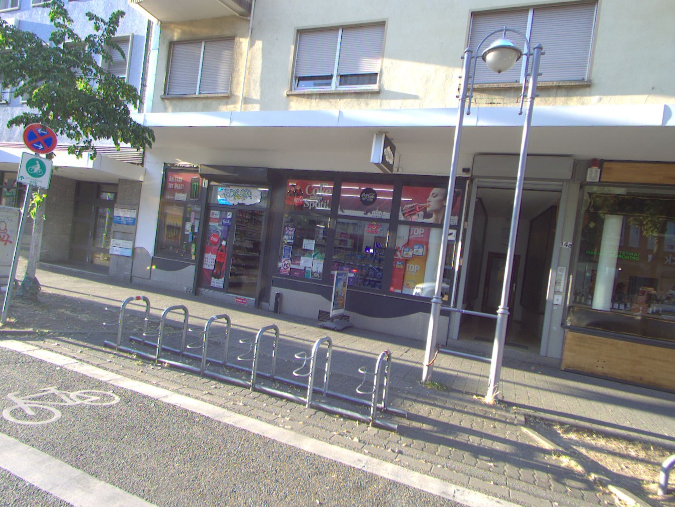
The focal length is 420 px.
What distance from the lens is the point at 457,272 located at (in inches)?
324

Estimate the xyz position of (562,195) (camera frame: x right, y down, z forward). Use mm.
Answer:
(4065, -998, 7605)

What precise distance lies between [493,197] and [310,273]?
4683 millimetres

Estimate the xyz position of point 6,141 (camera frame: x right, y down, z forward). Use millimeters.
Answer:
(-11117, -3596, 13911)

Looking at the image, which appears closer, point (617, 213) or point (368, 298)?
point (617, 213)

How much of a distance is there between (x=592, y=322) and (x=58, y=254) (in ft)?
49.3

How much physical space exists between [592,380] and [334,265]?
17.2 feet

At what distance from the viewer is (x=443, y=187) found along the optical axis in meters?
8.43

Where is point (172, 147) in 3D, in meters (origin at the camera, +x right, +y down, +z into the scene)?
(-4.34, -2.67, 10.95)

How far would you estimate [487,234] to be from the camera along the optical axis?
13345 millimetres

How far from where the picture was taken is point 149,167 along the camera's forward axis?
11.5 meters

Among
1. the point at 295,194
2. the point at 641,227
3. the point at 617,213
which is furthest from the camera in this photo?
the point at 641,227

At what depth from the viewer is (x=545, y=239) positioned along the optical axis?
1040cm

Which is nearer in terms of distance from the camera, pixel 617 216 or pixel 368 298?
pixel 617 216

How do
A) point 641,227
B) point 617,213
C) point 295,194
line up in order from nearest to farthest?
point 617,213 < point 295,194 < point 641,227

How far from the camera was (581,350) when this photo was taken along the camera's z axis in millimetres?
7317

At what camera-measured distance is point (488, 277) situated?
1358 cm

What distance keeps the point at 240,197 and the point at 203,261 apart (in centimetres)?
190

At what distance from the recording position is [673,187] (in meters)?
6.97

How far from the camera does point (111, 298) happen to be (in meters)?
8.90

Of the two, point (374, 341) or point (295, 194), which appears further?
point (295, 194)

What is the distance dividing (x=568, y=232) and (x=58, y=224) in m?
14.5

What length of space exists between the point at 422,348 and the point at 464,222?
8.22ft
